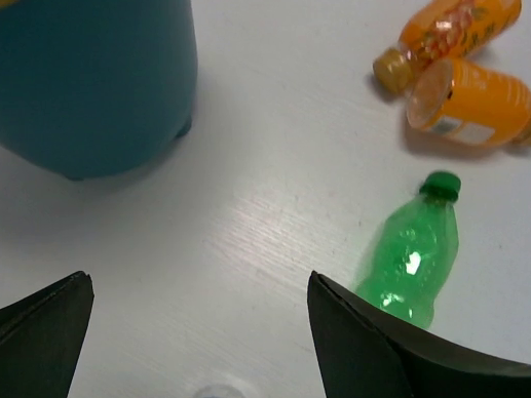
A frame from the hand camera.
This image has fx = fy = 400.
(1) To slide the green bottle near (415,252) to the horizontal centre of the photo, which way should it move, right or left? Return JSON.
Solution: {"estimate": "left"}
(2) In the camera's view, which way, right or left, should the green bottle near (415,252) be pushed to move it away from the gripper? Return JSON.
Solution: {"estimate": "right"}
